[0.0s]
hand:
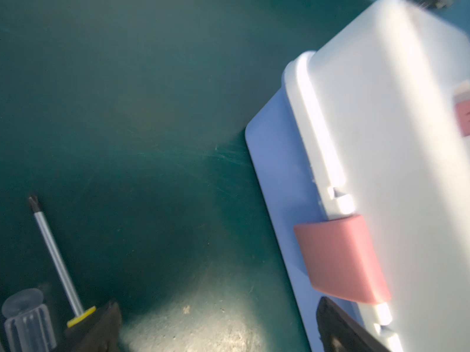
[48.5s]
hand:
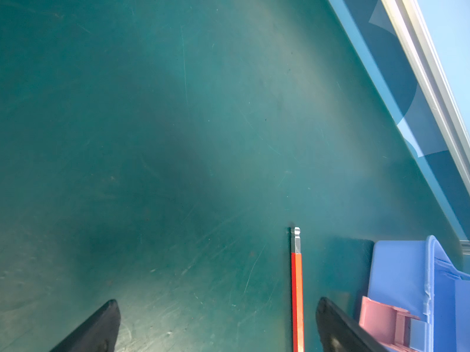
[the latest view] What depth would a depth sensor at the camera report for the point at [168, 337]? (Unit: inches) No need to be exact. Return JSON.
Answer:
{"answer_in": 5}
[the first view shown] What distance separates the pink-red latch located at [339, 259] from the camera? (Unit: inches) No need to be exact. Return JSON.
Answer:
{"answer_in": 5}
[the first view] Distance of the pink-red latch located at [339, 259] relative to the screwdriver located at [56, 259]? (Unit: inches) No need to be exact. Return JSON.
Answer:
{"answer_in": 6}
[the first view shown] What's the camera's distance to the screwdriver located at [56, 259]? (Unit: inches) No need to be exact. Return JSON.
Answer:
{"answer_in": 4}
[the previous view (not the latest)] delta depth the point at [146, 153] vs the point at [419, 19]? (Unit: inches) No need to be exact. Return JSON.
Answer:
{"answer_in": 2}
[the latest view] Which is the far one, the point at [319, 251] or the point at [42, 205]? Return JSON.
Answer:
{"answer": "point at [319, 251]"}
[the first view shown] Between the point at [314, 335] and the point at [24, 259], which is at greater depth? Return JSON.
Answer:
{"answer": "point at [314, 335]"}
